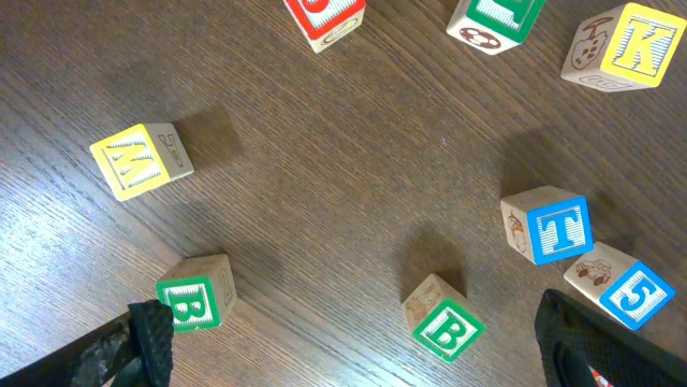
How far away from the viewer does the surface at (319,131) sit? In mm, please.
Approx. 196 mm.

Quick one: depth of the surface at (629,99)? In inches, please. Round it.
Approx. 8 in.

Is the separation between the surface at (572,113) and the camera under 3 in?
No.

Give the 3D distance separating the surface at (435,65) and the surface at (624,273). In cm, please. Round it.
Approx. 15 cm.

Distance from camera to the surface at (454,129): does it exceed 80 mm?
Yes.

